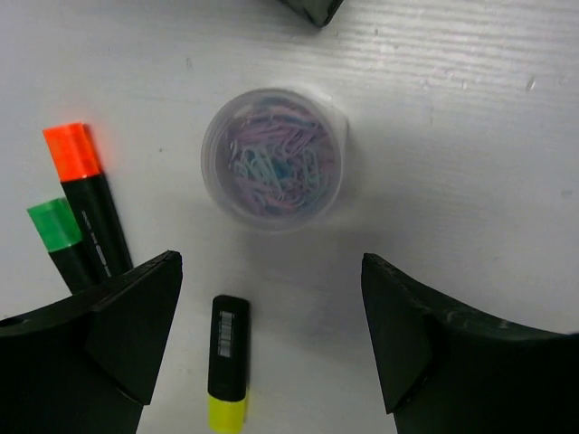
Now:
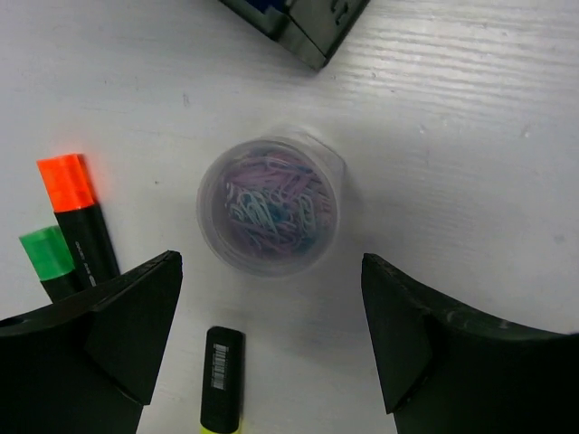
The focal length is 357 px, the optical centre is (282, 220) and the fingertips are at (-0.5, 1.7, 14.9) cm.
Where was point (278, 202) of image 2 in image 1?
[282, 158]
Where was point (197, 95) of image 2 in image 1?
[200, 58]
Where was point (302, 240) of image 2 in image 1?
[306, 197]
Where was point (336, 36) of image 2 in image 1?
out of view
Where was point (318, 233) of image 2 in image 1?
[322, 190]
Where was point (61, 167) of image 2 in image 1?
[66, 136]
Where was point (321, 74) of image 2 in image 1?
[323, 32]
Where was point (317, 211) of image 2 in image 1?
[321, 165]
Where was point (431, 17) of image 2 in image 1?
out of view
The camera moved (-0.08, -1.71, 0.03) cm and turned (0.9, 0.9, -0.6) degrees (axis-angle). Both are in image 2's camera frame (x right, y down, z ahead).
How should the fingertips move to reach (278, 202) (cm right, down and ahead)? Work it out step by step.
Match in image 1: (282, 158)
Lens distortion: small
Corrected for the turn = (282, 158) rotated by (-0.9, -0.9, 0.6) degrees = (277, 164)
Disparity in y = 164 - 202 = -38 px
Pixels from centre = 164 - 220 = -56 px
Depth = (focal length × move down - pixels from centre × move ahead) / disparity = (357 × (-1.71) - (-56) × 0.03) / (-38) = (-610.47 - (-1.68)) / (-38) = -608.79 / (-38) = 16.0 cm
Right of the camera = (x - centre x) × depth / focal length = (278 - 282) × 16.0 / 357 = -0.2 cm
Down from the camera = (y - centre y) × depth / focal length = (202 - 220) × 16.0 / 357 = -0.8 cm
From the fingertips = (right, down, depth) - fingertips = (-0.2, -0.8, 16.0) - (-0.5, 1.7, 14.9) = (0.3, -2.5, 1.1) cm
Between the fingers? no
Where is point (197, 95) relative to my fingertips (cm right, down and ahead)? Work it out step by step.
Match in image 1: (200, 58)
Lens distortion: small
Corrected for the turn = (200, 58) rotated by (-0.9, -0.9, 0.6) degrees = (196, 63)
Disparity in y = 63 - 95 = -32 px
Pixels from centre = 63 - 220 = -157 px
Depth = (focal length × move down - pixels from centre × move ahead) / disparity = (357 × (-1.71) - (-157) × 0.03) / (-32) = (-610.47 - (-4.71)) / (-32) = -605.76 / (-32) = 18.9 cm
Right of the camera = (x - centre x) × depth / focal length = (197 - 282) × 18.9 / 357 = -4.5 cm
Down from the camera = (y - centre y) × depth / focal length = (95 - 220) × 18.9 / 357 = -6.6 cm
From the fingertips = (right, down, depth) - fingertips = (-4.5, -6.6, 18.9) - (-0.5, 1.7, 14.9) = (-4.0, -8.3, 4.0) cm
Between the fingers? no
